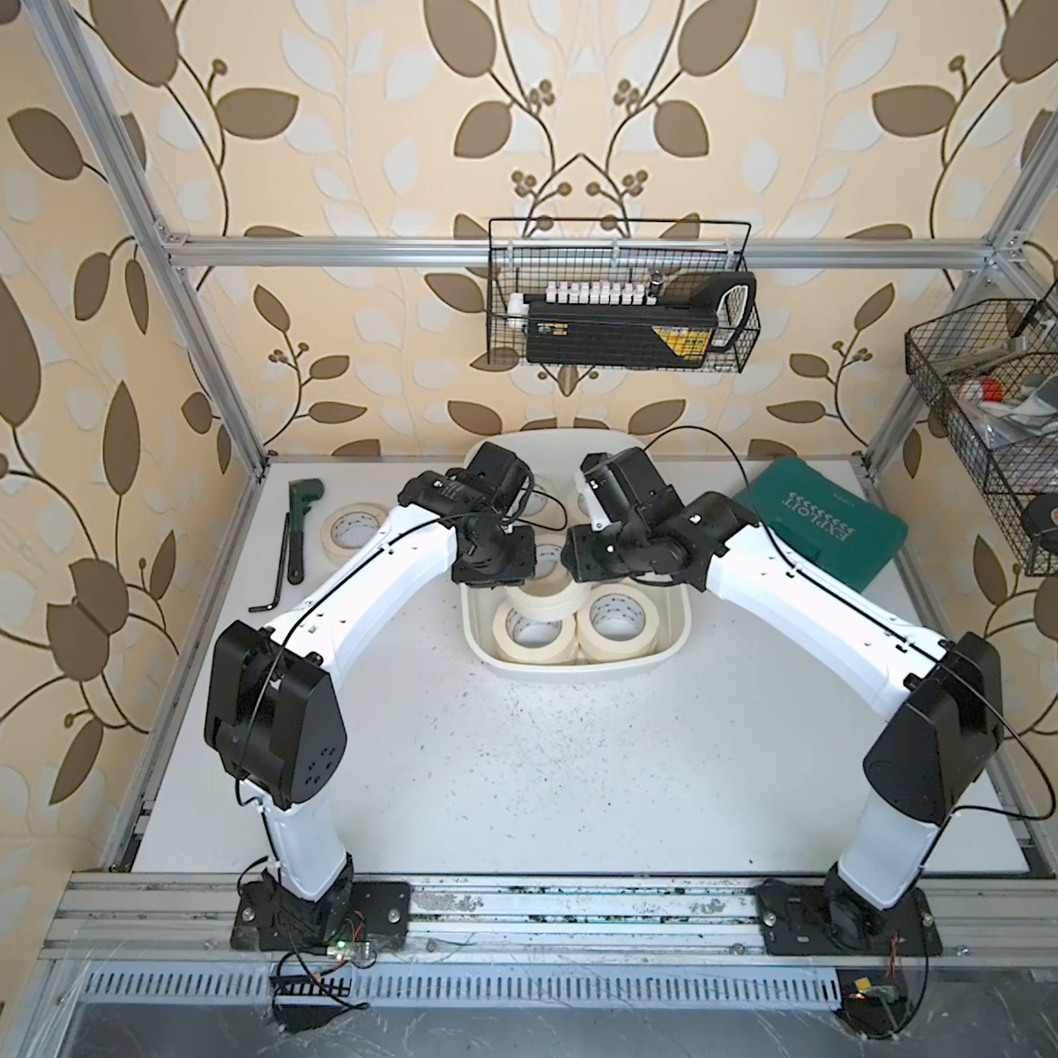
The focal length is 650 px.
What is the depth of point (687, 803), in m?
0.85
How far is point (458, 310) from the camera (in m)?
1.02
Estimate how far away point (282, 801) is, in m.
0.49
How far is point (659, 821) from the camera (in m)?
0.84
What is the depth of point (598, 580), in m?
0.74
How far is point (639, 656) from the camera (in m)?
0.89
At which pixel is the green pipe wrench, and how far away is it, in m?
(303, 491), 1.168 m
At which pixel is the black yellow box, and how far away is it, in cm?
(684, 324), 85.5 cm
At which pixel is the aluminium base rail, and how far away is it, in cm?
(130, 912), 76.9 cm
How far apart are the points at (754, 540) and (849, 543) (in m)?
0.59
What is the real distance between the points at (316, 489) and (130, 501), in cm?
33.3
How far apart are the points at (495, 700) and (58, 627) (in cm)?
54.6
